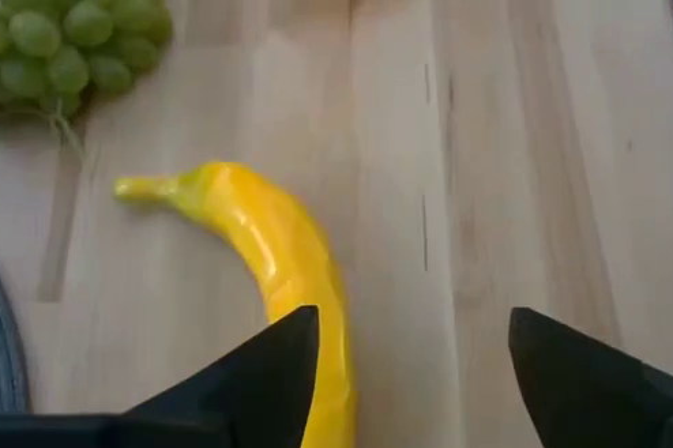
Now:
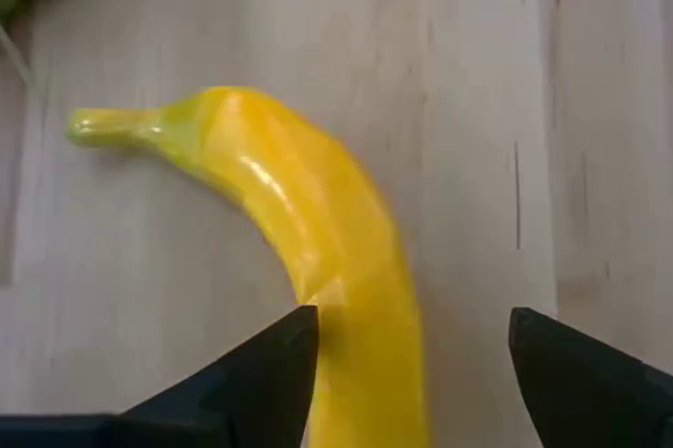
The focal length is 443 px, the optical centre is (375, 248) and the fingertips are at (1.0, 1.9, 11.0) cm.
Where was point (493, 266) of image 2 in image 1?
[408, 284]
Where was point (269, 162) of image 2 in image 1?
[249, 213]
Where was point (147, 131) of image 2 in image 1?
[166, 191]
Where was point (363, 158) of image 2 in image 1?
[315, 208]
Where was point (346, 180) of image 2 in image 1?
[301, 225]
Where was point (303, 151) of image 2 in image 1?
[274, 206]
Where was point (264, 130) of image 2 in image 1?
[246, 191]
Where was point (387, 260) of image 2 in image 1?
[325, 276]
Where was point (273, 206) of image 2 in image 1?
[251, 244]
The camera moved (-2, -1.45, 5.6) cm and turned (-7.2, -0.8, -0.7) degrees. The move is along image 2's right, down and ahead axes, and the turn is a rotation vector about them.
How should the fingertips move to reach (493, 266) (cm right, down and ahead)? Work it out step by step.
Same point in image 1: (408, 284)
Lens distortion: small
With the camera's turn undone = (408, 284) rotated by (7.2, 0.8, 0.7) degrees = (414, 229)
Disparity in x = 414 - 493 = -79 px
Pixels from centre = 414 - 375 = 39 px
Depth = (focal length × move right - pixels from centre × move ahead) / disparity = (443 × (-2) - 39 × 5.6) / (-79) = (-886 - 218.4) / (-79) = -1104.4 / (-79) = 14.0 cm
Right of the camera = (x - centre x) × depth / focal length = (493 - 375) × 14.0 / 443 = 3.7 cm
Down from the camera = (y - centre y) × depth / focal length = (266 - 248) × 14.0 / 443 = 0.6 cm
From the fingertips = (right, down, depth) - fingertips = (3.7, 0.6, 14.0) - (1.0, 1.9, 11.0) = (2.7, -1.3, 3.0) cm
Between the fingers? no
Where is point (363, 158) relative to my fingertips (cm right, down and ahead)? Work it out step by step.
Same point in image 1: (315, 208)
Lens distortion: small
With the camera's turn undone = (315, 208) rotated by (7.2, 0.8, 0.7) degrees = (321, 150)
Disparity in x = 321 - 363 = -42 px
Pixels from centre = 321 - 375 = -54 px
Depth = (focal length × move right - pixels from centre × move ahead) / disparity = (443 × (-2) - (-54) × 5.6) / (-42) = (-886 - (-302.4)) / (-42) = -583.6 / (-42) = 13.9 cm
Right of the camera = (x - centre x) × depth / focal length = (363 - 375) × 13.9 / 443 = -0.4 cm
Down from the camera = (y - centre y) × depth / focal length = (158 - 248) × 13.9 / 443 = -2.8 cm
From the fingertips = (right, down, depth) - fingertips = (-0.4, -2.8, 13.9) - (1.0, 1.9, 11.0) = (-1.4, -4.7, 2.9) cm
Between the fingers? no
